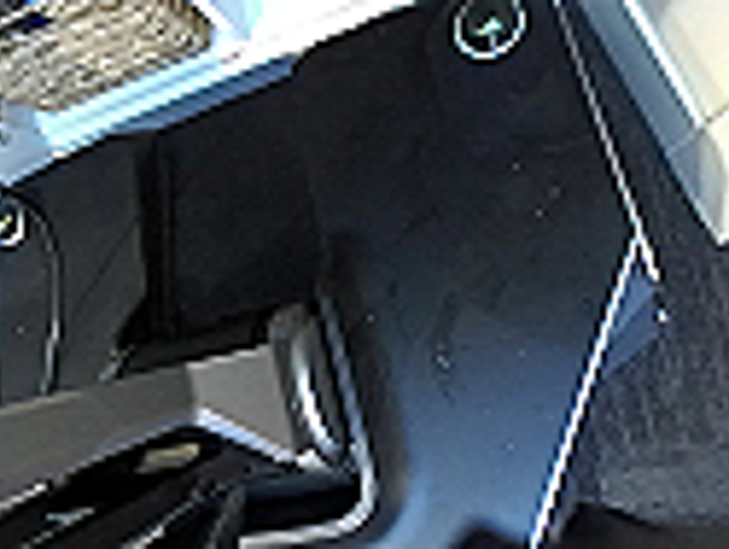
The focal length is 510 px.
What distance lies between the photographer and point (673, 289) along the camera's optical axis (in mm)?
633

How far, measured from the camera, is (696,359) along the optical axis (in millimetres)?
624

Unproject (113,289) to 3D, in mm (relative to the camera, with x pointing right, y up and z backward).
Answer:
(-257, -15, -500)

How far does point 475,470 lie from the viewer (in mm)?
379

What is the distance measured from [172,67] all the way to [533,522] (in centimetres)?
71.6

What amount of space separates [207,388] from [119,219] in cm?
32.0

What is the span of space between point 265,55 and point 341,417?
543 millimetres

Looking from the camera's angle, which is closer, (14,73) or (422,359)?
(422,359)

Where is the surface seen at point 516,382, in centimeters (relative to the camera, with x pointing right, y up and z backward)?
(10.9, -7.9, -38.1)

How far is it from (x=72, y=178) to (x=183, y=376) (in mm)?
397

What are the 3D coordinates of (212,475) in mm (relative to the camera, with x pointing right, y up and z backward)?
(-83, -110, -272)

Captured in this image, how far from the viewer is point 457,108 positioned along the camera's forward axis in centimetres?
42.5

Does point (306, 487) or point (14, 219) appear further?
point (14, 219)

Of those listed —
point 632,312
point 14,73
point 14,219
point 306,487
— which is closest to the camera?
point 632,312

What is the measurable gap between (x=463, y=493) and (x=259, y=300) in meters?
0.240

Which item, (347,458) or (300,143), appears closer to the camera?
(347,458)

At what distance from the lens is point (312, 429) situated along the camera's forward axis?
0.339 metres

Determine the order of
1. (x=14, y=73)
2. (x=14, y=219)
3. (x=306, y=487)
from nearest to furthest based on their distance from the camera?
(x=306, y=487)
(x=14, y=219)
(x=14, y=73)

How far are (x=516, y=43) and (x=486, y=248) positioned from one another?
16.5 centimetres

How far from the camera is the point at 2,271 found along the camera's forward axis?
548mm

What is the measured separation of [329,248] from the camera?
0.437 metres

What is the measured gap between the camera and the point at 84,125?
772mm

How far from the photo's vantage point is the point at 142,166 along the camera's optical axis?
0.527 metres
